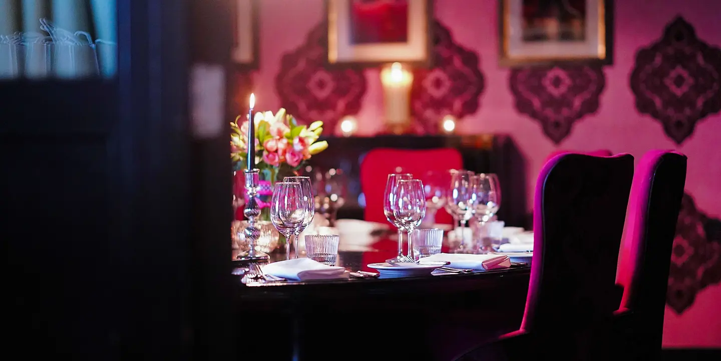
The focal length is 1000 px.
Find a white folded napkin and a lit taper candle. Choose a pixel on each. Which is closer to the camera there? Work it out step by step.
White folded napkin: pixel (471, 260), depth ≈ 230.0 cm
Lit taper candle: pixel (251, 134), depth ≈ 258.1 cm
Compare the depths: 230.0 < 258.1
Closer to the camera: white folded napkin
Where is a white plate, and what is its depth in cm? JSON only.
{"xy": [404, 268], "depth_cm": 219.8}
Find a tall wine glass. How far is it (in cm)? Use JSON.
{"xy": [389, 211], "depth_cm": 241.3}
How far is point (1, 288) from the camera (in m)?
1.61
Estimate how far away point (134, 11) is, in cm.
155.9
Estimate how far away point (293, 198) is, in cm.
238.7
